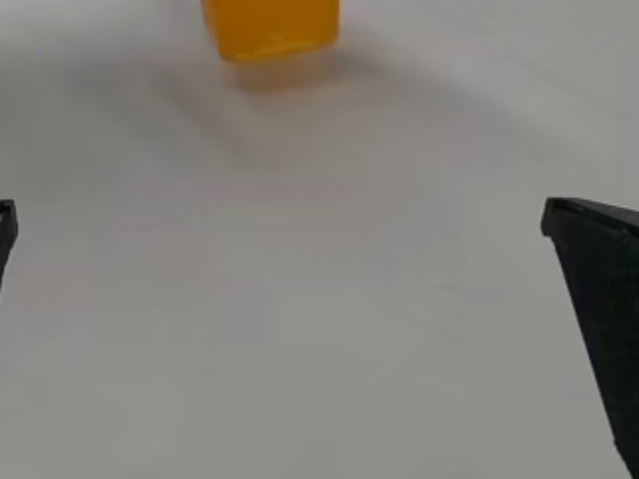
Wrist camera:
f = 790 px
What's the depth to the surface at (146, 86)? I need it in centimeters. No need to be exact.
33 centimeters.

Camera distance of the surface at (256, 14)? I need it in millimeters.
311 millimeters.

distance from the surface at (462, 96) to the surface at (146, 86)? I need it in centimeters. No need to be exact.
13 centimeters.

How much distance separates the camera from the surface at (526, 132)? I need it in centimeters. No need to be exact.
32 centimeters.

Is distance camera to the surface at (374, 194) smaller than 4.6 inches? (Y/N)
N.

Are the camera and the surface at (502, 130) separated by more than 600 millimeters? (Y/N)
N.

